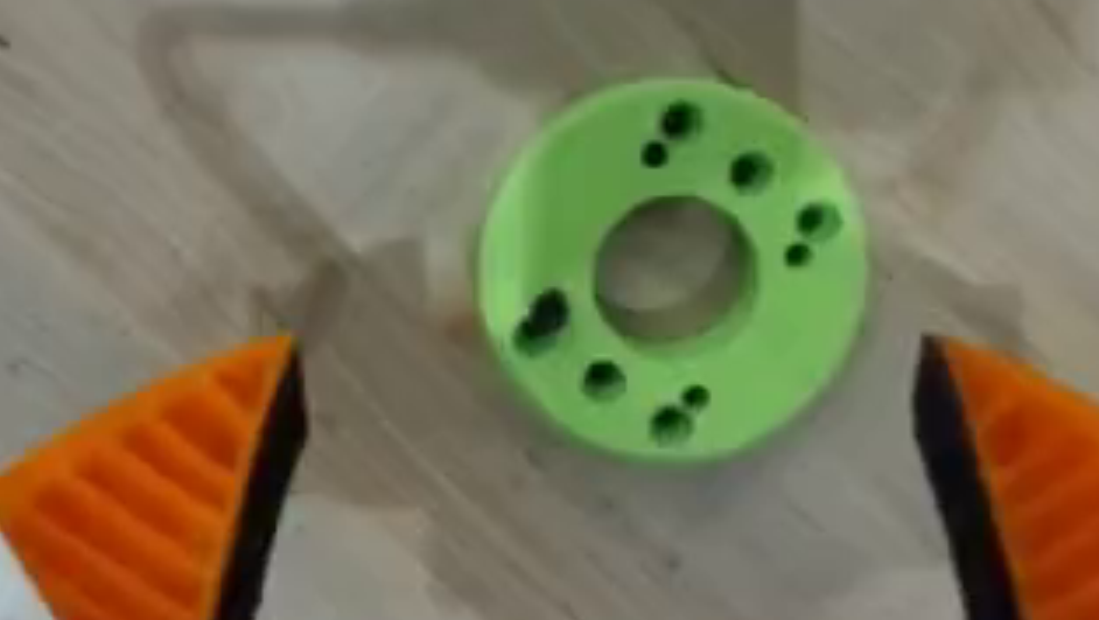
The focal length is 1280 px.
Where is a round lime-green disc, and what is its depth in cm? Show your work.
Position in the image: (680, 401)
Edges: (538, 405), (807, 135)
Span in pixels = sqrt((807 - 538)^2 + (405 - 135)^2) = 381 px
True span: about 8.5 cm
Distance = focal length * true span / span in pixels = 1280 * 8.5 / 381 = 28.6 cm
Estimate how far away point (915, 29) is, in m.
0.301
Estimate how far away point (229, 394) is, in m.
0.187
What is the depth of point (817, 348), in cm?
29.3
